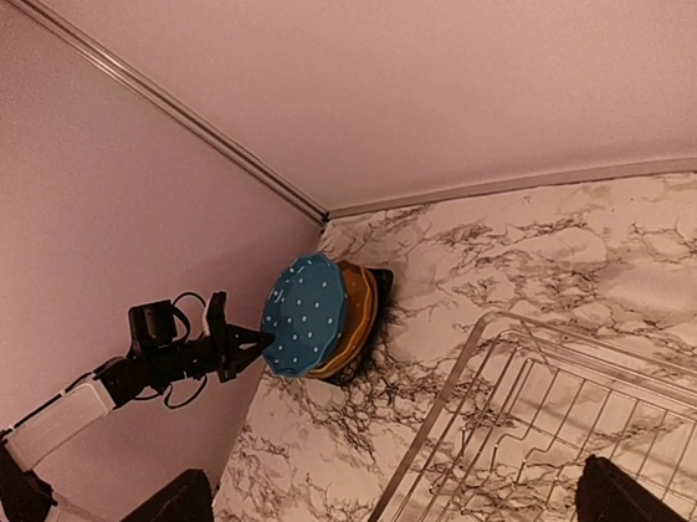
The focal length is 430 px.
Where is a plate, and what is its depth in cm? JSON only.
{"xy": [305, 311], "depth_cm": 66.9}
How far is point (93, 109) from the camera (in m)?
0.651
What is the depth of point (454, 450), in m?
0.461
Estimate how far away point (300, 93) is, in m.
0.623
